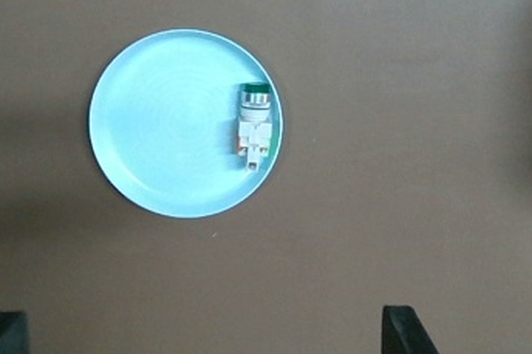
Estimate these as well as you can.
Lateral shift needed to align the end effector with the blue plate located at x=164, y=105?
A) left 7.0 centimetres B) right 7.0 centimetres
A

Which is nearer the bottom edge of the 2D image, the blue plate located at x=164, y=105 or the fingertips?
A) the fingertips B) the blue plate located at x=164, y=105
A

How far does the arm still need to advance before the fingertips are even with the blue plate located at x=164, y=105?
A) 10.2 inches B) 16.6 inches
B

